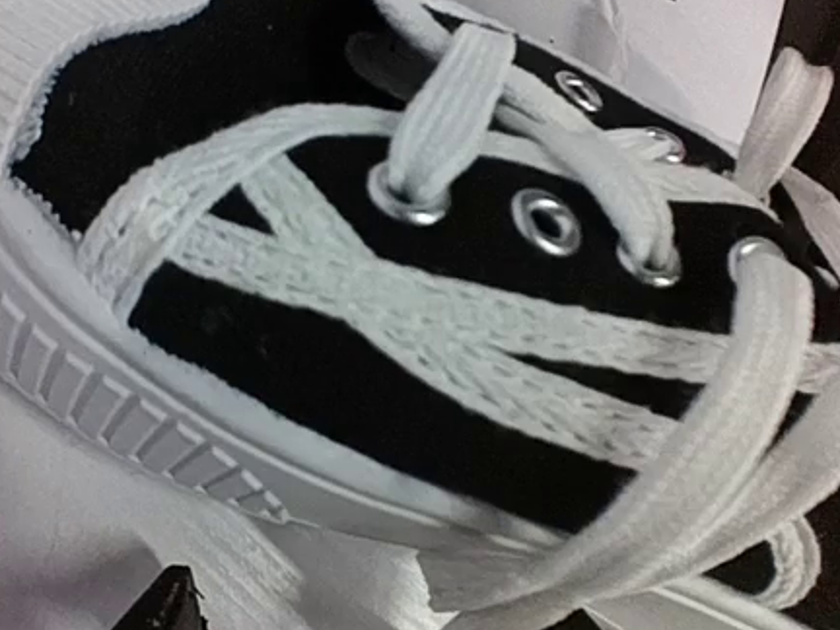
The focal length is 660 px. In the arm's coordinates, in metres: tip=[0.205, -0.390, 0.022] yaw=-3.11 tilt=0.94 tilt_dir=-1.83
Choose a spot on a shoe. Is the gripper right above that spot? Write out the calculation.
Shoe: at (675, 315)
Going straight down, the gripper lands at: (323, 584)
Error right in the image ≈ 0.015 m
Error up in the image ≈ 0.030 m
Image right, in the arm's axes = (cos(yaw), sin(yaw)) = (cos(-3.11), sin(-3.11)) = (-1.000, -0.032)
Image up, in the arm's axes = (-sin(yaw), cos(yaw)) = (0.032, -1.000)
Move = error right * image right + error up * image up = 0.015 * (-1.000, -0.032) + 0.030 * (0.032, -1.000) = (-0.014, -0.030) m
Goal = tip + move = (0.205, -0.390) + (-0.014, -0.030) = (0.191, -0.420) m
Length of the move = sqrt((-0.014)^2 + (-0.030)^2) = 0.033 m
Lined up (within 0.02 m)? 0.033 >= 0.02, so no
